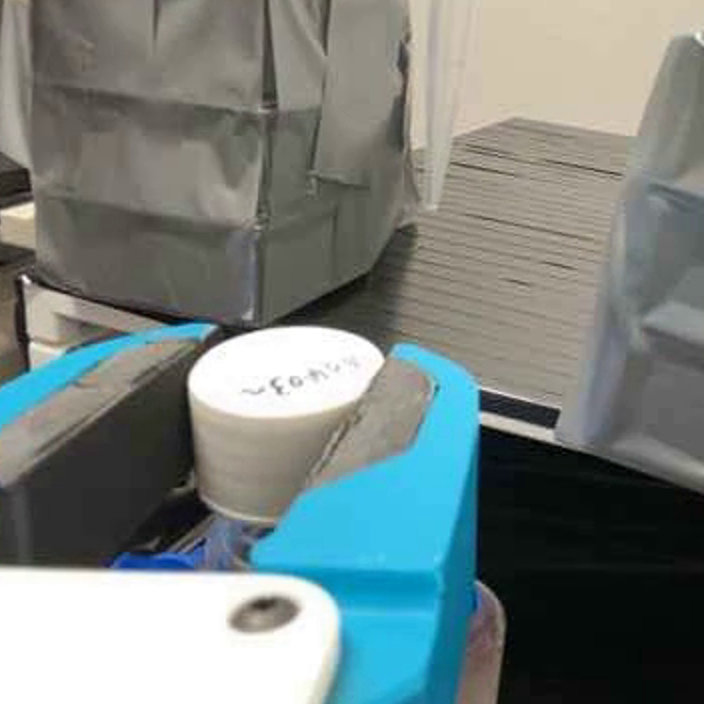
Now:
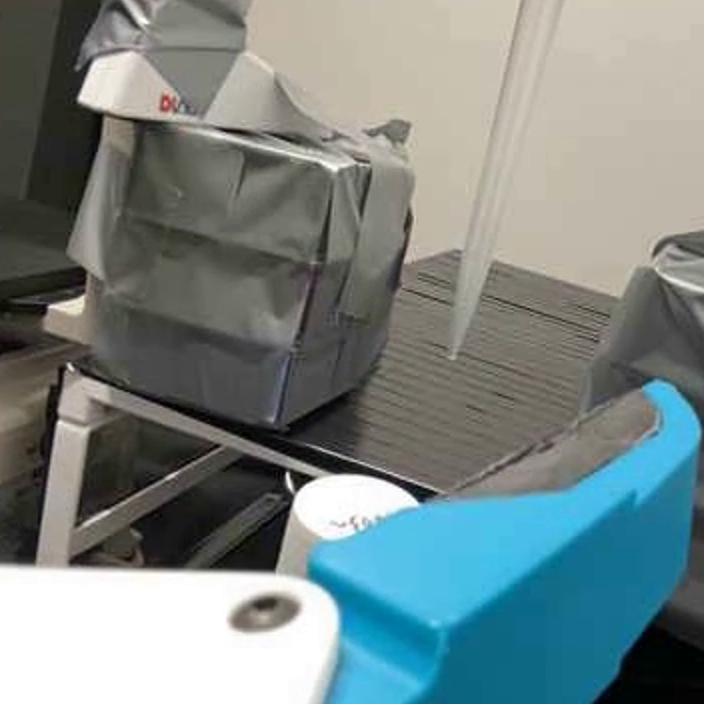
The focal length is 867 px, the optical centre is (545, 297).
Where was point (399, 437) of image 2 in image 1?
[424, 324]
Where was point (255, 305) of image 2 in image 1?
[202, 175]
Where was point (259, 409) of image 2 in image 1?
[233, 304]
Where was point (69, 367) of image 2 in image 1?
[24, 279]
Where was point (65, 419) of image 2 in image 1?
[36, 340]
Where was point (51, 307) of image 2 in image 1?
[2, 213]
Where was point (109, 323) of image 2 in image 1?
[47, 220]
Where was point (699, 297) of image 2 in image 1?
out of view
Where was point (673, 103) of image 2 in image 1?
out of view
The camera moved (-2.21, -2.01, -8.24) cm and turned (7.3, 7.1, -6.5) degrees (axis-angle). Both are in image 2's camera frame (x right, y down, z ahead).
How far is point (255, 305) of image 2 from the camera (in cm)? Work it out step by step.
Match in image 1: (202, 175)
Lens distortion: small
Without the rotation = (202, 175) rotated by (-7.3, -7.1, 6.5) degrees = (87, 236)
Parallax in x = 87 - 255 = -168 px
Pixels from centre = 87 - 545 = -458 px
Depth = (focal length · move right - pixels from centre · move ahead) / parallax = (867 · (-2.21) - (-458) · (-8.24)) / (-168) = (-1916.07 - 3773.92) / (-168) = -5689.99 / (-168) = 33.9 cm
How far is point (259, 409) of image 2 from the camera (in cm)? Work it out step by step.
Match in image 1: (233, 304)
Lens distortion: small
Without the rotation = (233, 304) rotated by (-7.3, -7.1, 6.5) degrees = (98, 374)
Parallax in x = 98 - 259 = -161 px
Pixels from centre = 98 - 545 = -447 px
Depth = (focal length · move right - pixels from centre · move ahead) / parallax = (867 · (-2.21) - (-447) · (-8.24)) / (-161) = (-1916.07 - 3683.28) / (-161) = -5599.35 / (-161) = 34.8 cm
